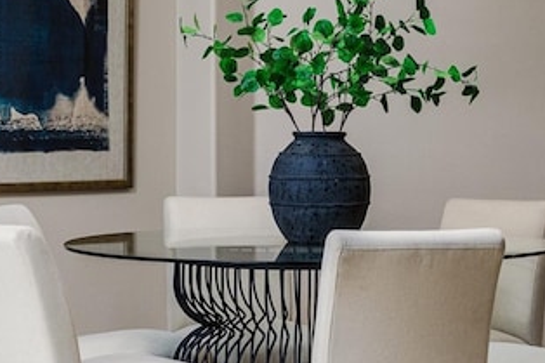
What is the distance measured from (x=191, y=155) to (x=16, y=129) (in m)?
0.70

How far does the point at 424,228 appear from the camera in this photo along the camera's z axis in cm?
480

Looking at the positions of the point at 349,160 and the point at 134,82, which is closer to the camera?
the point at 349,160

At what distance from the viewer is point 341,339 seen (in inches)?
102

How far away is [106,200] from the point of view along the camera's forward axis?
4576 mm

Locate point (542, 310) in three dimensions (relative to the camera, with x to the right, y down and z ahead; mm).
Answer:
(836, 397, 3944)

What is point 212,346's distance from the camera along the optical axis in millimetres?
3431

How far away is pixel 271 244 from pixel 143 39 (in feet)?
5.26

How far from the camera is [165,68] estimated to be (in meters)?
4.71

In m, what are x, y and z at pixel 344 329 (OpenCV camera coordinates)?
(0.15, 0.30, 2.59)

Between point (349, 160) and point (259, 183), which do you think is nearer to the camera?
point (349, 160)

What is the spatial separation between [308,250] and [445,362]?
21.2 inches

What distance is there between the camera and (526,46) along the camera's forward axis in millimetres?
4998

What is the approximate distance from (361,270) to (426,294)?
0.16 meters

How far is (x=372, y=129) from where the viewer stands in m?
4.82

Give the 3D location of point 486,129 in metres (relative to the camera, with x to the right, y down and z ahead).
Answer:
(0.84, -0.20, 4.96)

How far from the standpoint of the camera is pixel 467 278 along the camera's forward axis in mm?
2632

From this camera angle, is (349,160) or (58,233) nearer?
(349,160)

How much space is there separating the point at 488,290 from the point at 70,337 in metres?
0.90

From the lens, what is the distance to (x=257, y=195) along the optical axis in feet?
15.8

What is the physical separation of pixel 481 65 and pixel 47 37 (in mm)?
1708
